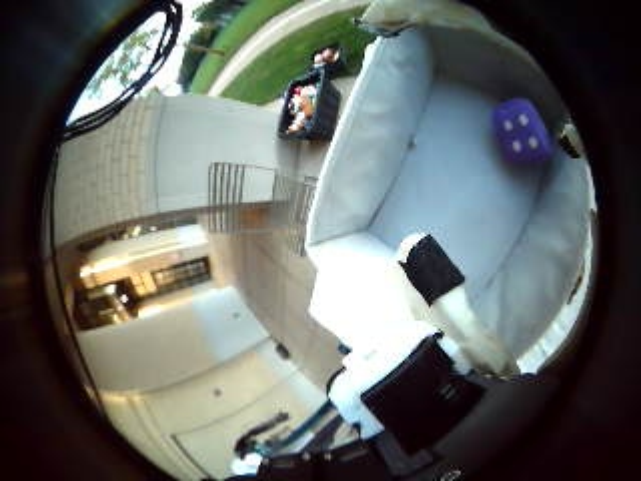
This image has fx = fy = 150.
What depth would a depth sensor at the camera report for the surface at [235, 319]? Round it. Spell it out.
two hundred ninety-six centimetres
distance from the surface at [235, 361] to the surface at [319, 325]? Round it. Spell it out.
two hundred fourteen centimetres
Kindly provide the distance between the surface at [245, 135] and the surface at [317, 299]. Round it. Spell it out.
one hundred twenty centimetres
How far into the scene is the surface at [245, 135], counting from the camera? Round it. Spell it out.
ninety-three centimetres
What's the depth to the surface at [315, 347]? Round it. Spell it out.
one hundred eighty centimetres
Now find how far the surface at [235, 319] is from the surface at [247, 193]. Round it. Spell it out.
three hundred twenty-one centimetres
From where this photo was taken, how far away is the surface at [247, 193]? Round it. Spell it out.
one hundred twelve centimetres
